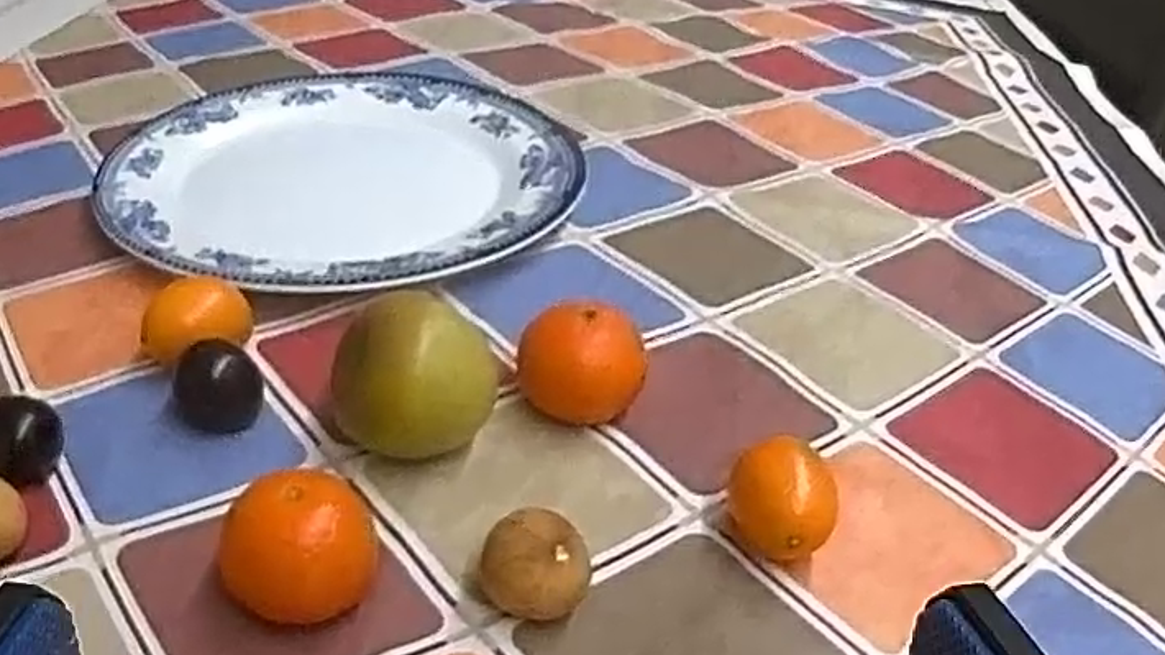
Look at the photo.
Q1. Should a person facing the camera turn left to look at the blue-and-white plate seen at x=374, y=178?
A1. no

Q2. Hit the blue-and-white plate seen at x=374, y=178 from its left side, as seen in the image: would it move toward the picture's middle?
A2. yes

